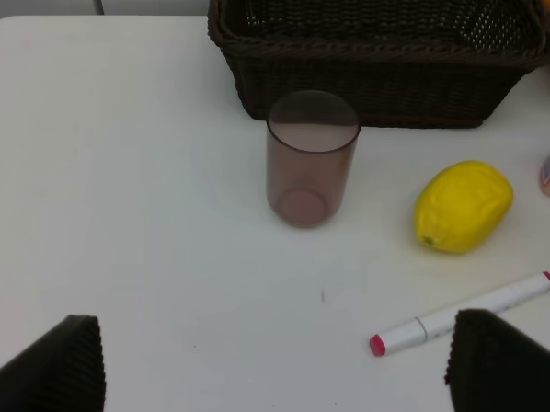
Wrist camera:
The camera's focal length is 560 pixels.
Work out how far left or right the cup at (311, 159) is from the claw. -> Looks like 33 mm to the right.
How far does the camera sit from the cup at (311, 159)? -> The camera is 382 mm from the cup at (311, 159).
